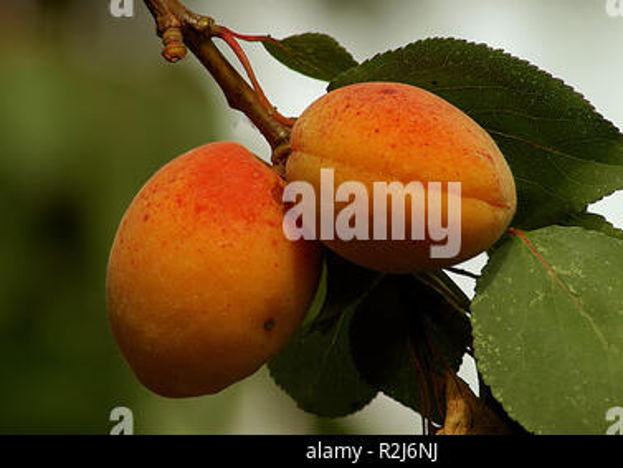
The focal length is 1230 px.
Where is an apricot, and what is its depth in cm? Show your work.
Location: (207, 272)
Opposite edges: (180, 394), (237, 146)
Apparent span = sqrt((237 - 180)^2 + (394 - 146)^2) = 254 px
True span ≈ 5.0 cm
Distance from the camera = focal length * true span / apparent span = 1230 * 5.0 / 254 = 24.2 cm
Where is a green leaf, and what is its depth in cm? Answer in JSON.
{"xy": [521, 121], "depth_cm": 26.5}
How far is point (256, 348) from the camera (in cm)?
24.0
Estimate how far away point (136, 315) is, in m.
0.240
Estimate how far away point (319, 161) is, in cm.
23.9
